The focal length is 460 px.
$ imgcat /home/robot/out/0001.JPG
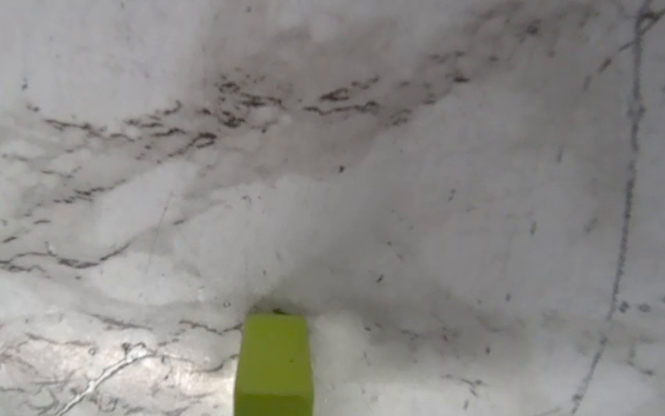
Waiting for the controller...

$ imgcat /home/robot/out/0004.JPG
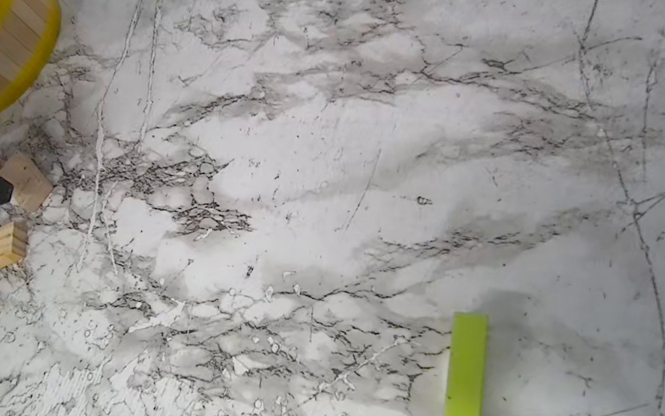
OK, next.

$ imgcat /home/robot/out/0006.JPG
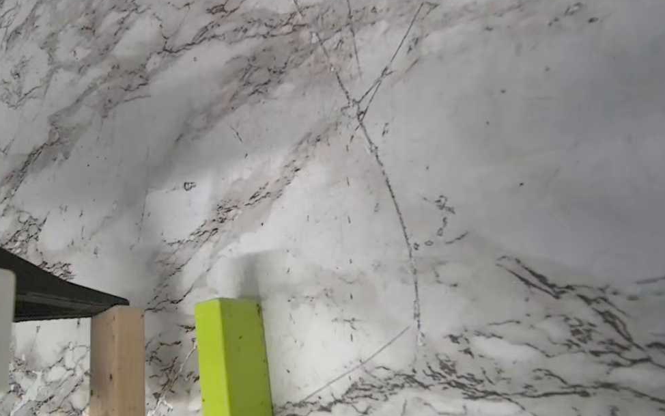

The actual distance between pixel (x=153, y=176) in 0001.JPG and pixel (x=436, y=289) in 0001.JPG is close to 0.07 m.
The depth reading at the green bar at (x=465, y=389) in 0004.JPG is 0.21 m.
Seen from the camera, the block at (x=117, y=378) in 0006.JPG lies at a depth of 0.18 m.
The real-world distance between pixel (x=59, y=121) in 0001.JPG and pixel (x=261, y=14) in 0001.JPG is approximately 0.05 m.
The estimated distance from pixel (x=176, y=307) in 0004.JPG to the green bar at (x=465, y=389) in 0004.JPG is 0.19 m.
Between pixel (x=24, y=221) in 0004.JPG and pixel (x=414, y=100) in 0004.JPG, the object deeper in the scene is pixel (x=24, y=221) in 0004.JPG.
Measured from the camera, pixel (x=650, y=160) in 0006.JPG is 0.15 m away.
